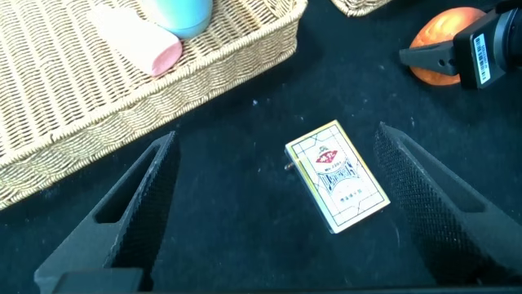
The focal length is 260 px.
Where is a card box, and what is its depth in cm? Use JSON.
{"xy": [337, 175], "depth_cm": 25.7}
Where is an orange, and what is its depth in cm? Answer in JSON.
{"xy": [445, 26], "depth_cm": 25.7}
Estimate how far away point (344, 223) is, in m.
0.243
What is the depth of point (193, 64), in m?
0.242
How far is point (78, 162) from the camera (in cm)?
27.3
